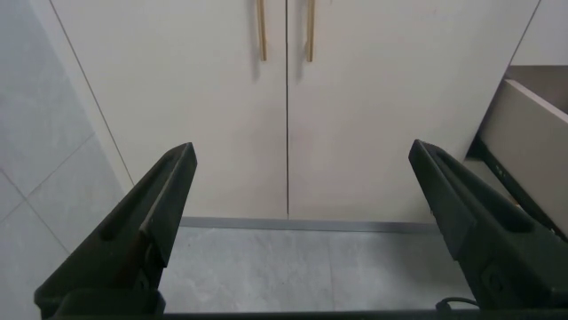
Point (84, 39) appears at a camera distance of 51.8 cm.
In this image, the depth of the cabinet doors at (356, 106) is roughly 57.9 cm.
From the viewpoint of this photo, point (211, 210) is 78.4 cm away.
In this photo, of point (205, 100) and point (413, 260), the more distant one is point (413, 260).
